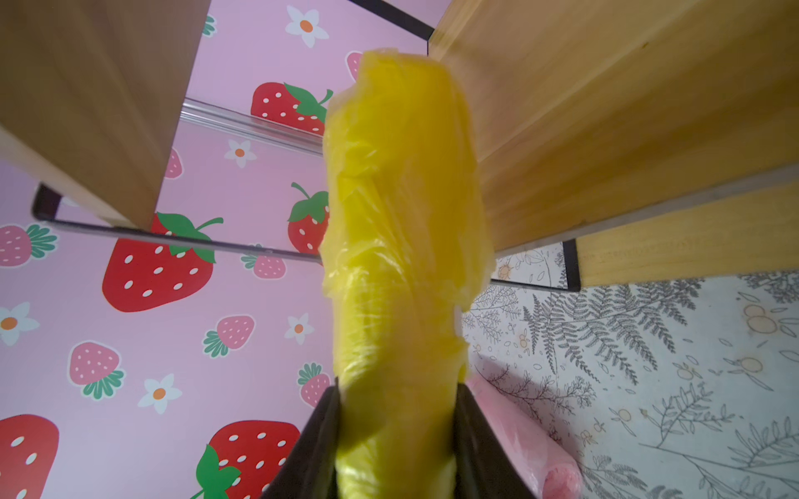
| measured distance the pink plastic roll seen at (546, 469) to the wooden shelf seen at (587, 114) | 26.0 cm |
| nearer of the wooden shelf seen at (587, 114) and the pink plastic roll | the wooden shelf |
